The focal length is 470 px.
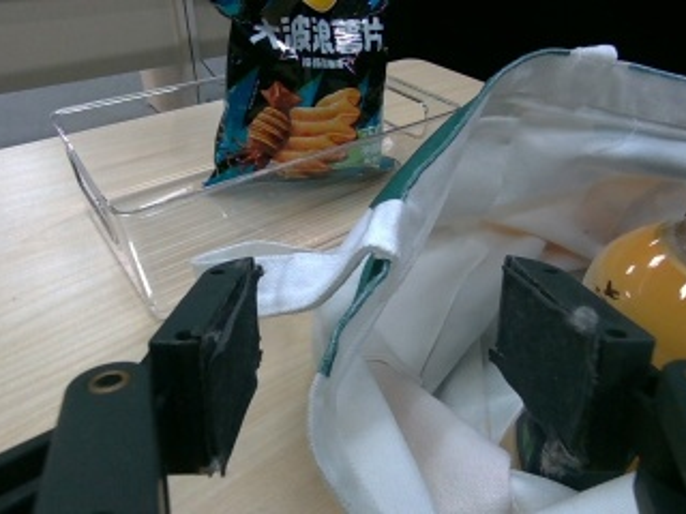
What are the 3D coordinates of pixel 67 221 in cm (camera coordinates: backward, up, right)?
(-34.7, 2.7, -20.7)

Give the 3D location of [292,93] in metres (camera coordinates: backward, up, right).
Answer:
(-0.335, 0.118, -0.036)

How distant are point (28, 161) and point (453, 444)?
16.72 inches

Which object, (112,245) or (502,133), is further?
(112,245)

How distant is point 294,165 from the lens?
354mm

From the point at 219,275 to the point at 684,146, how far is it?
29.1cm

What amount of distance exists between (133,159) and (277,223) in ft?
0.55

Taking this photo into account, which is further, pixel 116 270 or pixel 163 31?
pixel 163 31

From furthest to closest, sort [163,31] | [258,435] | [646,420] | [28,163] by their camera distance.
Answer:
[163,31] > [28,163] > [258,435] > [646,420]

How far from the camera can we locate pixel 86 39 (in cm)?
132.0

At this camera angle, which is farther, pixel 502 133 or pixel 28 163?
pixel 28 163

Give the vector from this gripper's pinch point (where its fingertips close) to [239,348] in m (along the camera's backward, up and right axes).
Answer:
(0.030, -0.009, -0.028)

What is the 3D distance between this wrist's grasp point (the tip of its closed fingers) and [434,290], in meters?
0.19

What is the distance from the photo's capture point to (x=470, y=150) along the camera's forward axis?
0.26m

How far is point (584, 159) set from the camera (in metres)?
0.27

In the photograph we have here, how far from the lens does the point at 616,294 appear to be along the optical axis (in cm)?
13.3

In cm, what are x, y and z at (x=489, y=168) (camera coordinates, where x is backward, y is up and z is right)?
(-26.9, 5.2, 8.5)

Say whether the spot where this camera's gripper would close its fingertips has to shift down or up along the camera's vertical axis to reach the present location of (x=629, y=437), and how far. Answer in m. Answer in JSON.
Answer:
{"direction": "down", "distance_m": 0.020}

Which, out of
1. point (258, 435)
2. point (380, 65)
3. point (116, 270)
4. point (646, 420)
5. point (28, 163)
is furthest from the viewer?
point (28, 163)

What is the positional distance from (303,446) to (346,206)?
204 millimetres

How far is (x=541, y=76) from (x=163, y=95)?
0.998 ft

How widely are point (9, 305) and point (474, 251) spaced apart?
29.9 cm

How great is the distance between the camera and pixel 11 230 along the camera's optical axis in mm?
336

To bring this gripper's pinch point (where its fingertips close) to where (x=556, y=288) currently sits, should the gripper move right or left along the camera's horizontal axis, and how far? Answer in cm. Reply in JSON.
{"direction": "right", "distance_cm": 3.0}

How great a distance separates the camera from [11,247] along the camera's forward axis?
322 millimetres

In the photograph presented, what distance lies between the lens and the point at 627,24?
30.37 inches

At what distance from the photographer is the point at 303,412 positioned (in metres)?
0.24
